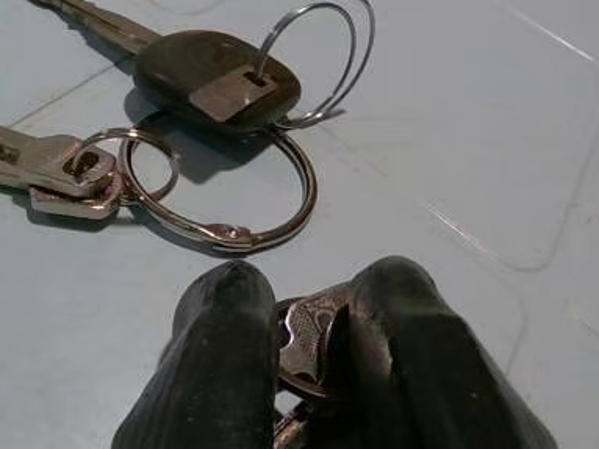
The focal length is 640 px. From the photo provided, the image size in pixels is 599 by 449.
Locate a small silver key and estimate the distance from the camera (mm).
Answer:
(305, 338), 110 mm

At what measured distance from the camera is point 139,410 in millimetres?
76

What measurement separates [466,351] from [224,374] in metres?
0.029

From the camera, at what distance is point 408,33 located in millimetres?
186

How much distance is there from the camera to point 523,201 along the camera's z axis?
15.0 cm

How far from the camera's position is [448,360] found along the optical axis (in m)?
0.072

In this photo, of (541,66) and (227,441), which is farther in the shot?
(541,66)

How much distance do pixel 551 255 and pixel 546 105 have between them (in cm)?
5.9

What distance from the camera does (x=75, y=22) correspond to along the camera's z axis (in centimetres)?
15.0

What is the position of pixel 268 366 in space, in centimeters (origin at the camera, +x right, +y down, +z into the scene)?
(-0.4, 1.8, 7.8)

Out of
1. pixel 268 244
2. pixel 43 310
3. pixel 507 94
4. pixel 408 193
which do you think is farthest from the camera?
pixel 507 94

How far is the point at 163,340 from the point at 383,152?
0.072m

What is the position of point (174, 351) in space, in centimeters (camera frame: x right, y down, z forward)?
(-1.7, 1.8, 8.5)

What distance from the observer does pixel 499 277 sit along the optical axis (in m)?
0.131

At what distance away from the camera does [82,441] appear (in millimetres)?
87

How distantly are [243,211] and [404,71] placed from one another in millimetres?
73

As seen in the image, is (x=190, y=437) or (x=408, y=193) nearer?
(x=190, y=437)

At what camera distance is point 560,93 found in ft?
0.617
